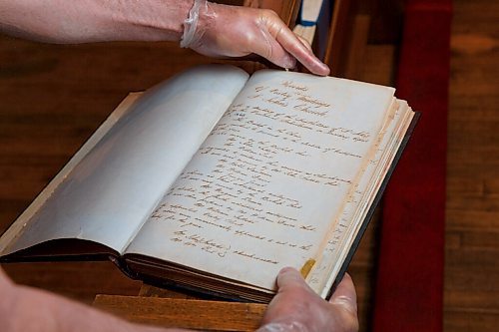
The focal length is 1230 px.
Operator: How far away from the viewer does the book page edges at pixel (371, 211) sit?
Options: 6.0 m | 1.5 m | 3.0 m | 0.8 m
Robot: 1.5 m
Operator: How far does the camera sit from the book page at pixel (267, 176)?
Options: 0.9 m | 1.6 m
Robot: 1.6 m
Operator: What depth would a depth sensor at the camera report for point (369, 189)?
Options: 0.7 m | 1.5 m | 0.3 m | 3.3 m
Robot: 1.5 m
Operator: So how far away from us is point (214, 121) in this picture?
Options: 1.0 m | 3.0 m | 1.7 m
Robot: 1.7 m
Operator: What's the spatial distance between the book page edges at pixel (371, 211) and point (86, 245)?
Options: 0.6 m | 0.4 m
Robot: 0.4 m
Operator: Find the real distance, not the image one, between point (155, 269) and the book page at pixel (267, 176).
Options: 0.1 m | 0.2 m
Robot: 0.2 m
